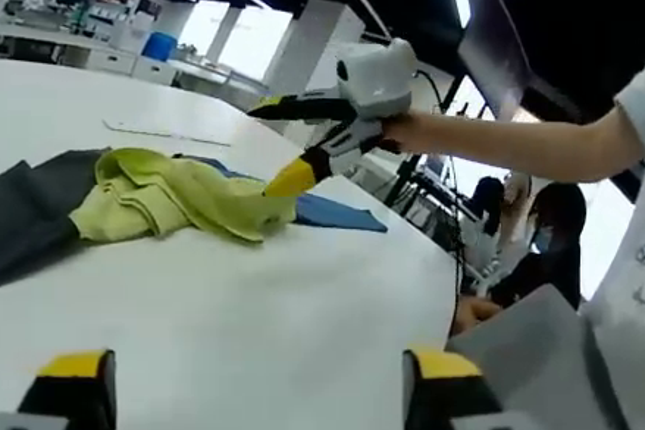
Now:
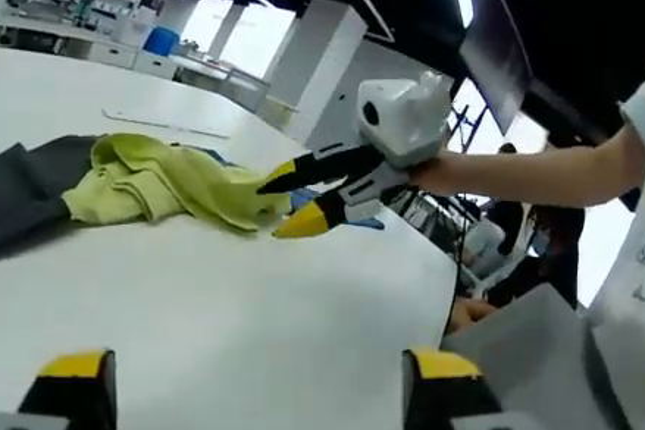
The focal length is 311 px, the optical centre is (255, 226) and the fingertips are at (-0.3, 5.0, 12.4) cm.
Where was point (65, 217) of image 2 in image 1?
[73, 236]
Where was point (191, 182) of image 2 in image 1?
[196, 195]
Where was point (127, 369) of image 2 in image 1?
[126, 373]
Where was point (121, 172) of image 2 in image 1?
[126, 187]
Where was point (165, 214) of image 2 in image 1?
[171, 229]
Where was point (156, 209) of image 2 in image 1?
[162, 223]
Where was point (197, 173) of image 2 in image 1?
[202, 186]
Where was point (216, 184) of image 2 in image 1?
[221, 196]
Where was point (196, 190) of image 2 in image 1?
[201, 203]
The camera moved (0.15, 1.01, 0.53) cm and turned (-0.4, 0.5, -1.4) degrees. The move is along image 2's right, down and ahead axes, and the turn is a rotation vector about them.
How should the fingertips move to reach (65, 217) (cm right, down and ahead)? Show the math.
Same point in image 1: (73, 236)
Lens distortion: too large to triangulate
Depth by eye: about 21.0 cm
Right of the camera: about -14.9 cm
Down from the camera: about -0.6 cm
From the fingertips = (right, down, depth) - fingertips = (-14.9, -0.6, 21.0) - (-0.3, 5.0, 12.4) = (-14.6, -5.6, 8.6) cm
Would the fingertips close on that exact spot? no
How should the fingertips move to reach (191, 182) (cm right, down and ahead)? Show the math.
Same point in image 1: (196, 195)
Lens distortion: small
Without the rotation = (196, 195) rotated by (0.4, -0.5, 1.4) degrees = (194, 191)
Disparity in y = 191 - 182 = 9 px, too small to triangulate
Depth by eye: about 32.6 cm
Right of the camera: about -6.9 cm
Down from the camera: about -4.6 cm
From the fingertips = (right, down, depth) - fingertips = (-6.9, -4.6, 32.6) - (-0.3, 5.0, 12.4) = (-6.6, -9.6, 20.2) cm
Would the fingertips close on that exact spot? no
